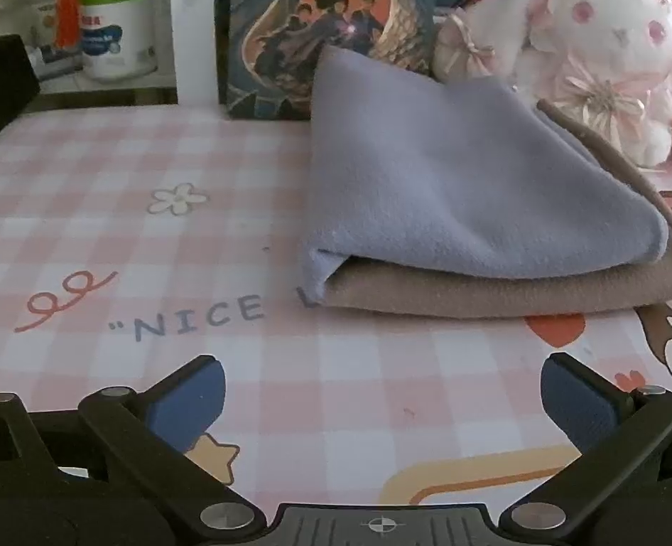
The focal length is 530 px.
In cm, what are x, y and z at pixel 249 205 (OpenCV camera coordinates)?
(-5.4, -4.1, 32.7)

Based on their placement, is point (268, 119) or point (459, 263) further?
point (268, 119)

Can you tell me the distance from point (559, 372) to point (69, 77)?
0.555m

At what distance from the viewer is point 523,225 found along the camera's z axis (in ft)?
0.744

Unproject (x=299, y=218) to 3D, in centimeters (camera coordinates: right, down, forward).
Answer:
(-2.2, -3.2, 31.8)

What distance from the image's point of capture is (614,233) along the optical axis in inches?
8.69

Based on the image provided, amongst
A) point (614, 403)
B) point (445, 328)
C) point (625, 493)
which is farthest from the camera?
point (445, 328)

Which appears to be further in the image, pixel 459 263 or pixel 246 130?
pixel 246 130

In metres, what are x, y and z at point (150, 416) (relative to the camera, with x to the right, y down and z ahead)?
(-0.037, 0.028, 0.097)

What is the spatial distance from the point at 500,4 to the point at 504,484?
0.373 meters

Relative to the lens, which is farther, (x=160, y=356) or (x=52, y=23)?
(x=52, y=23)

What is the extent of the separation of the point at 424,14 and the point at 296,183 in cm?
17.0

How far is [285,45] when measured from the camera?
1.288ft

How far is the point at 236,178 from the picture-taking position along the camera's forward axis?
352 millimetres

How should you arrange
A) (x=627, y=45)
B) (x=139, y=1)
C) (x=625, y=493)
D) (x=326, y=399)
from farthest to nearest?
(x=139, y=1) > (x=627, y=45) > (x=326, y=399) > (x=625, y=493)

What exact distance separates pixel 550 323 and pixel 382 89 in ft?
0.594

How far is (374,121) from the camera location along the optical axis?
0.282 meters

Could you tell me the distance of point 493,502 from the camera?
179 mm

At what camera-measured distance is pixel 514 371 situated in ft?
0.751

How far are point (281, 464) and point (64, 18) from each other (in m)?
0.448

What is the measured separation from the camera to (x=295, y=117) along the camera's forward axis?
0.420m

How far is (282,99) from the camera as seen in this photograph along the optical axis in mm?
413

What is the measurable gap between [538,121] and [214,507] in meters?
0.288
